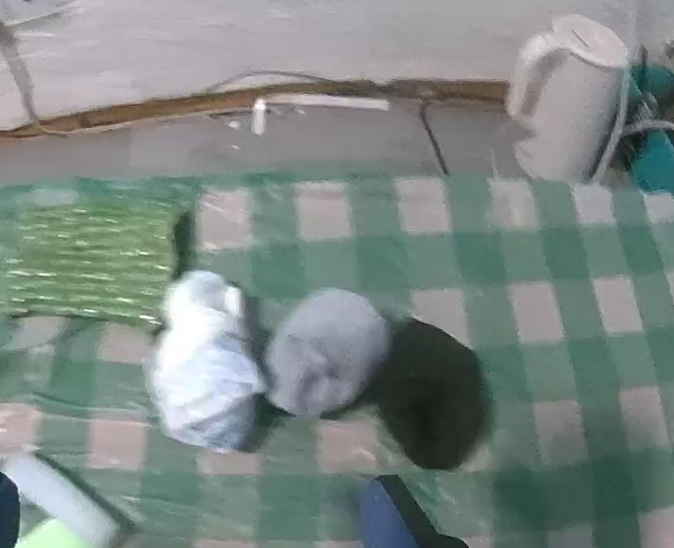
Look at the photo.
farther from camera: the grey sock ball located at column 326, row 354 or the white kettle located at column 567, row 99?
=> The white kettle.
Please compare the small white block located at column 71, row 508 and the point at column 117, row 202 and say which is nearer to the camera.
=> The small white block located at column 71, row 508.
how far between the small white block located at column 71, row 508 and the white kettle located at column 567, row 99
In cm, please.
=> 76.7 cm.
